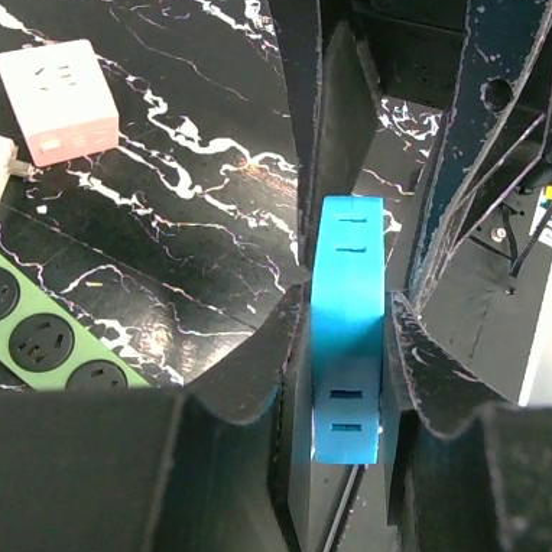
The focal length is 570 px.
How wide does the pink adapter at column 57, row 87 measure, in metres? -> Roughly 0.060 metres
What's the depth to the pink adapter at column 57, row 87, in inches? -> Roughly 14.5 inches
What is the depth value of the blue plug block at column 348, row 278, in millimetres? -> Roughly 128 millimetres
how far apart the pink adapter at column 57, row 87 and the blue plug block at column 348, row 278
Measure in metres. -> Roughly 0.327 metres
